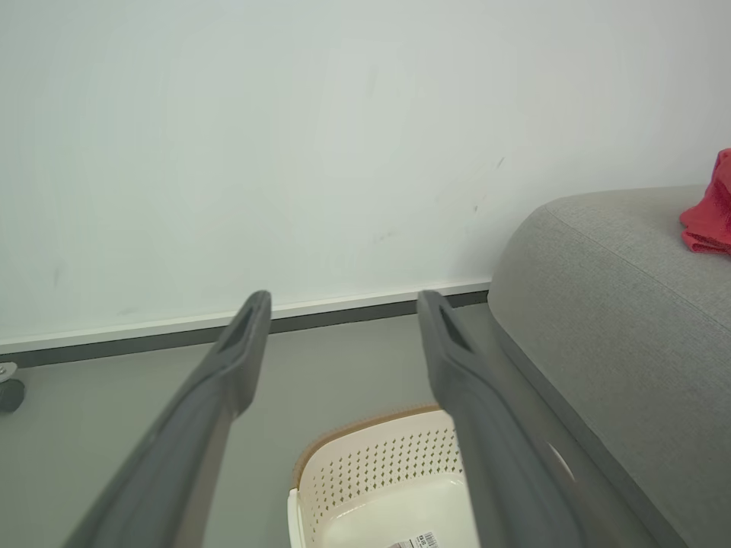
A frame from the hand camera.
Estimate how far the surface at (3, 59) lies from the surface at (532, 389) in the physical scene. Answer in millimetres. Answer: around 922 millimetres
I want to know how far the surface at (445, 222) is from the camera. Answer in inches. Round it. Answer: around 29 inches
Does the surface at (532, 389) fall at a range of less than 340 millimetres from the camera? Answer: no
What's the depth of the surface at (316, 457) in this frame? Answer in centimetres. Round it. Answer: around 41 centimetres
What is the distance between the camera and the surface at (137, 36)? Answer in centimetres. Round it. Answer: around 45 centimetres
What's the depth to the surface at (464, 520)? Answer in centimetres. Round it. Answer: around 48 centimetres
